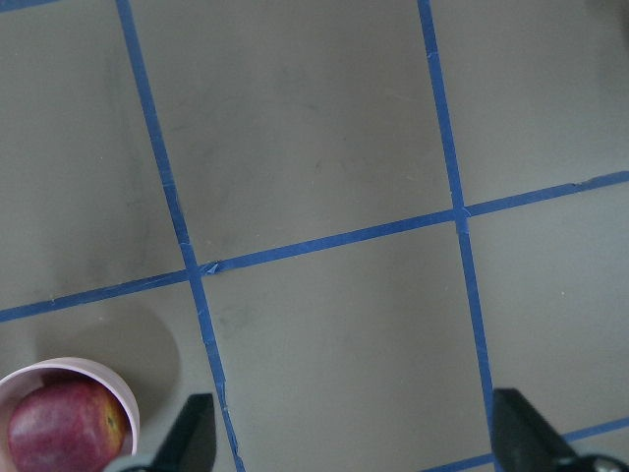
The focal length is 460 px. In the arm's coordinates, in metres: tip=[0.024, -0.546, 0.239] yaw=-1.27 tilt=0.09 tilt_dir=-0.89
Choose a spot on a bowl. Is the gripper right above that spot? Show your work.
Bowl: at (18, 383)
Going straight down, the gripper lands at: (311, 285)
Gap right in the picture ~ -0.235 m
Gap up in the picture ~ -0.066 m
Picture right, in the arm's axes = (cos(yaw), sin(yaw)) = (cos(-1.27), sin(-1.27)) = (0.296, -0.955)
Picture up, in the arm's axes = (-sin(yaw), cos(yaw)) = (0.955, 0.296)
Move = gap right * picture right + gap up * picture up = -0.235 * (0.296, -0.955) + (-0.066) * (0.955, 0.296) = (-0.133, 0.205) m
Goal = tip + move = (0.024, -0.546) + (-0.133, 0.205) = (-0.109, -0.341) m
Length of the move = sqrt((-0.133)**2 + 0.205**2) = 0.244 m
Lined up (within 0.02 m)? 0.244 >= 0.02, so no
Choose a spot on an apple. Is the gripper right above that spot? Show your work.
Apple: at (69, 427)
Going straight down, the gripper lands at: (311, 285)
Gap right in the picture ~ -0.187 m
Gap up in the picture ~ -0.094 m
Picture right, in the arm's axes = (cos(yaw), sin(yaw)) = (cos(-1.27), sin(-1.27)) = (0.296, -0.955)
Picture up, in the arm's axes = (-sin(yaw), cos(yaw)) = (0.955, 0.296)
Move = gap right * picture right + gap up * picture up = -0.187 * (0.296, -0.955) + (-0.094) * (0.955, 0.296) = (-0.145, 0.151) m
Goal = tip + move = (0.024, -0.546) + (-0.145, 0.151) = (-0.121, -0.395) m
Length of the move = sqrt((-0.145)**2 + 0.151**2) = 0.209 m
Lined up (within 0.02 m)? 0.209 >= 0.02, so no
